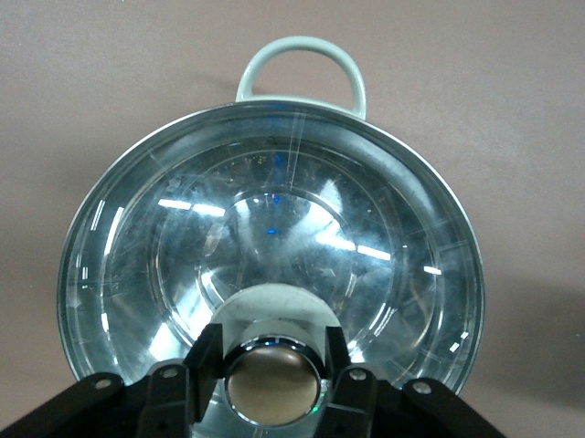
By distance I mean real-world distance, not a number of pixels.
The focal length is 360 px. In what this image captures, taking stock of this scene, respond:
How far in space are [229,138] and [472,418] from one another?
0.549 ft

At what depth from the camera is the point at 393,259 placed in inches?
9.14

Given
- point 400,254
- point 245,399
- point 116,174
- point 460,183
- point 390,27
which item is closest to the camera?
point 245,399

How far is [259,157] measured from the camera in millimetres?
211

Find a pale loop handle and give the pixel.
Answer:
(301, 43)

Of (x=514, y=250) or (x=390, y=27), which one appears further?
(x=514, y=250)

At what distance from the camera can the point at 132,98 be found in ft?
0.980

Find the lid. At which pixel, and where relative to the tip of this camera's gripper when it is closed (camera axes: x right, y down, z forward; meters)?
(274, 229), offset (-0.003, -0.058, 0.066)

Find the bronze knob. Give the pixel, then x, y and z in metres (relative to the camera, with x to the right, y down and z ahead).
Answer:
(272, 384), at (-0.010, 0.069, 0.150)

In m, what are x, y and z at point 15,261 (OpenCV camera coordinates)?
(-0.259, 0.036, 0.325)

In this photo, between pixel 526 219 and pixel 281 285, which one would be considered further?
pixel 526 219

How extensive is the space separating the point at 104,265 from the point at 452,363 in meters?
0.224

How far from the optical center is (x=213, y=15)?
28.8cm

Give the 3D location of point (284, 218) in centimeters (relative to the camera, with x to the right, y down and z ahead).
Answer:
(-0.7, -0.3, 23.0)

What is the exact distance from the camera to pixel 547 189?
326 mm

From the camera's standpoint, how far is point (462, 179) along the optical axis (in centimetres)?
32.1

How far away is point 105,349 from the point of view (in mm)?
219

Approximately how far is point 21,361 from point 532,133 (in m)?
0.529

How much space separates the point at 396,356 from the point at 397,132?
0.186 m

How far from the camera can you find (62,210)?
31.6 cm
